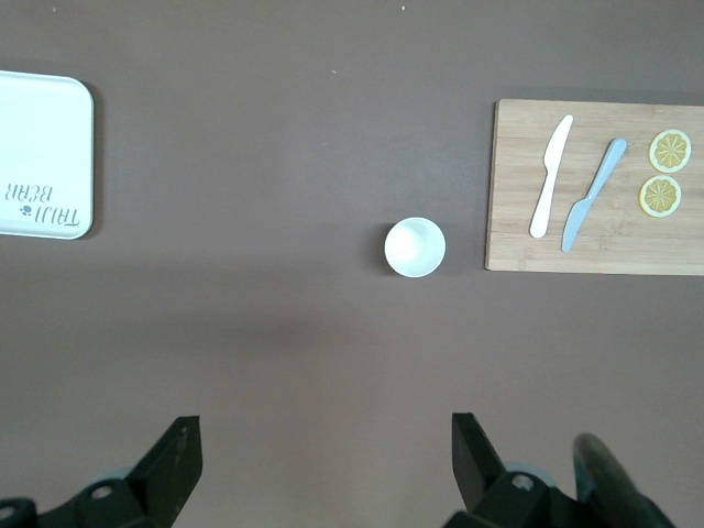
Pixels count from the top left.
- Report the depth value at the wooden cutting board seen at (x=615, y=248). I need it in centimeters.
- Somewhere near 61 cm.
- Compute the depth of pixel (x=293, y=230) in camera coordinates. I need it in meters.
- 0.62 m, roughly.
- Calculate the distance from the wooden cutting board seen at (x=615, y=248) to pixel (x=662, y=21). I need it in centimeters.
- The distance is about 32 cm.
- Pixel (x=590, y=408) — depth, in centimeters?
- Roughly 66 cm.
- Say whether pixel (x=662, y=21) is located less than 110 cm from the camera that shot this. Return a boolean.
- True
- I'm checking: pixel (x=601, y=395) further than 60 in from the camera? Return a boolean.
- False
